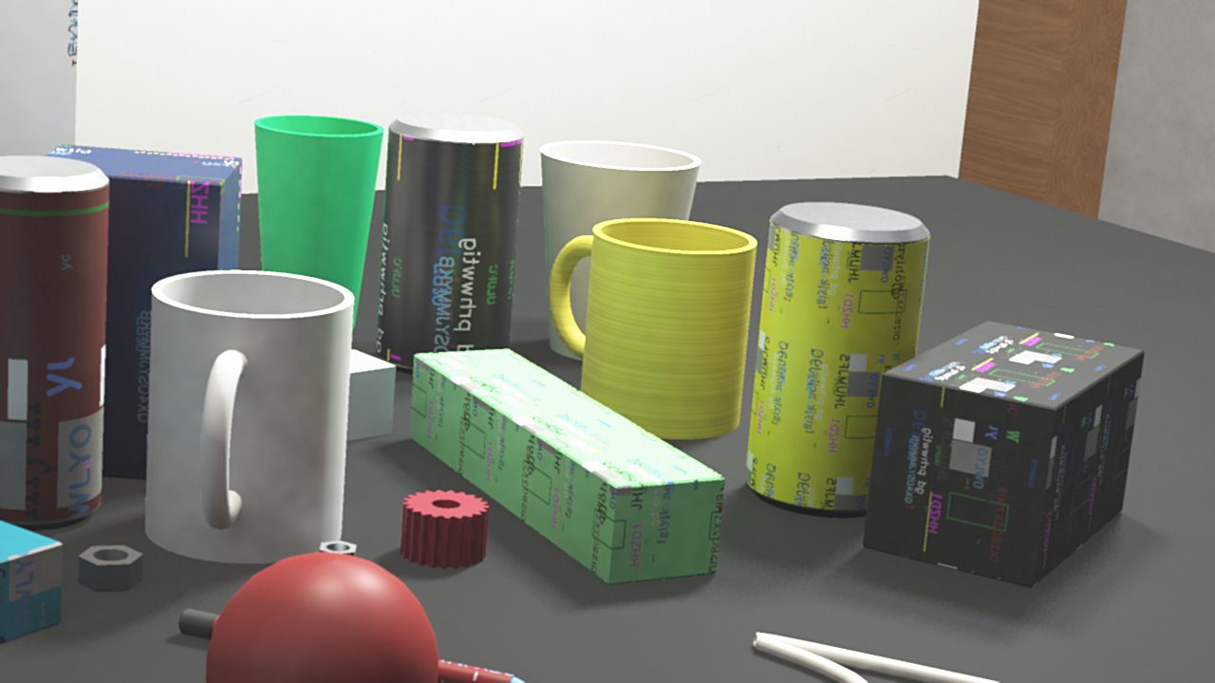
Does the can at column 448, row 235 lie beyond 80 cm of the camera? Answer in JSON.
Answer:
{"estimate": true}
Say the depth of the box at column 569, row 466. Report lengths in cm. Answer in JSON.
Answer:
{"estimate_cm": 85.0}
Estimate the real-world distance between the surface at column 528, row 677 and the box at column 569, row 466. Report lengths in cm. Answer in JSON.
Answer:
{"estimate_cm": 13.2}
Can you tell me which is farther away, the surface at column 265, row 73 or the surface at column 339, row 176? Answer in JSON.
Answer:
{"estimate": "surface at column 265, row 73"}
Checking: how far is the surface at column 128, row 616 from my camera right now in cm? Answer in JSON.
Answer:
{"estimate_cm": 76.0}
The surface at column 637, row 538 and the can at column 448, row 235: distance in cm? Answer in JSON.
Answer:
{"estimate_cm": 28.5}
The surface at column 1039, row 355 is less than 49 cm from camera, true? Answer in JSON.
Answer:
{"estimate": false}
